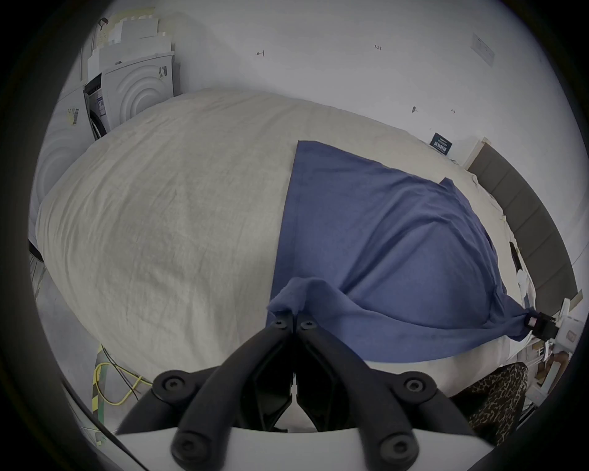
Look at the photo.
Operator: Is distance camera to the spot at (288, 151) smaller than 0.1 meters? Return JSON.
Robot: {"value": false}
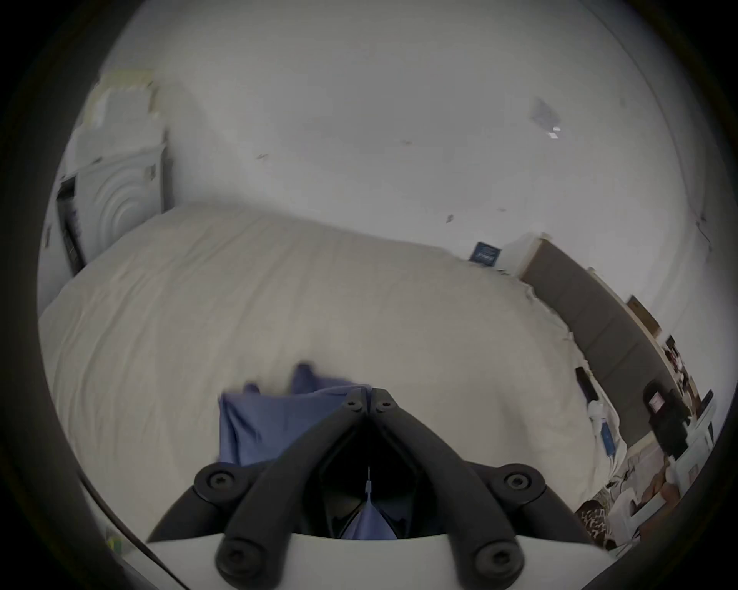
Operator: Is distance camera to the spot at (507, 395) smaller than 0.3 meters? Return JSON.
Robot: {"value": false}
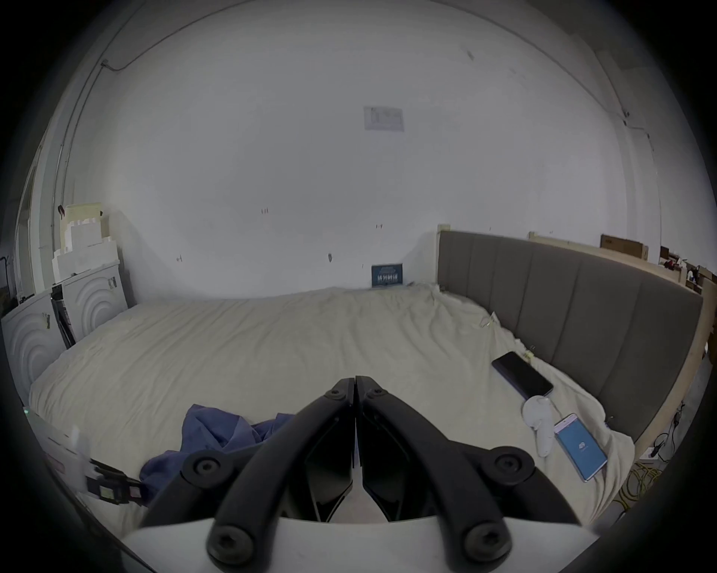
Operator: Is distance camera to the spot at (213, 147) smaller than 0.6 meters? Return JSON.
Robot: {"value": false}
